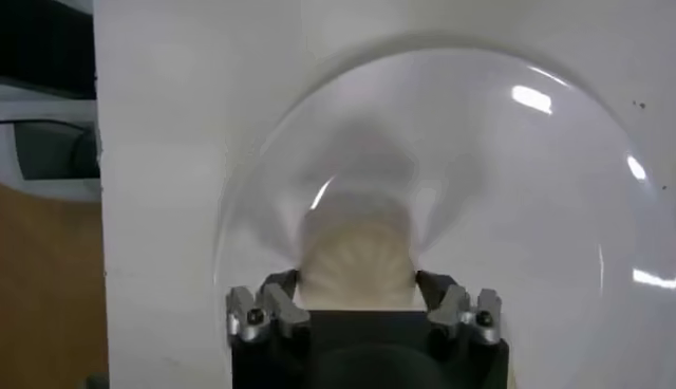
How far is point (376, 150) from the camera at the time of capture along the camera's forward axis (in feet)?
0.791

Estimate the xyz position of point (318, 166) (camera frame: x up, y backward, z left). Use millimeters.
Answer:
(20, -239, 16)

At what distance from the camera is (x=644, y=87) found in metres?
0.253

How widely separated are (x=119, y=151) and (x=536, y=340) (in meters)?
0.331

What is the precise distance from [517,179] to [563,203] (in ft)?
0.130

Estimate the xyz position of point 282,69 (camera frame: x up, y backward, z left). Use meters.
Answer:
(0.089, -0.243, 0.042)

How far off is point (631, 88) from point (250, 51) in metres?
0.278

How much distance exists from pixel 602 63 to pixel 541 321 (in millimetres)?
195

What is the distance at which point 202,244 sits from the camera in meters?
0.244

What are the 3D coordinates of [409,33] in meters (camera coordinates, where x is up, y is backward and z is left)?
(0.116, -0.245, -0.048)

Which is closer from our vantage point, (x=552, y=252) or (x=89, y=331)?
(x=552, y=252)

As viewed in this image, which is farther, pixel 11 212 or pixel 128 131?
pixel 11 212

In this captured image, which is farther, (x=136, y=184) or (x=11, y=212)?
(x=11, y=212)

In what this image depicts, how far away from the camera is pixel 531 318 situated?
0.254 metres

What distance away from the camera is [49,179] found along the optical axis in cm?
75.2

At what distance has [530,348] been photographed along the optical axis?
25.4 centimetres

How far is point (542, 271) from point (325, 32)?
0.233m

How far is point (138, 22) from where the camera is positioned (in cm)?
24.0

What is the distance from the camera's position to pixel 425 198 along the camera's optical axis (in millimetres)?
247

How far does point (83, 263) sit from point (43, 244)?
0.419ft

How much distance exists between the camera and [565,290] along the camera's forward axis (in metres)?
0.254
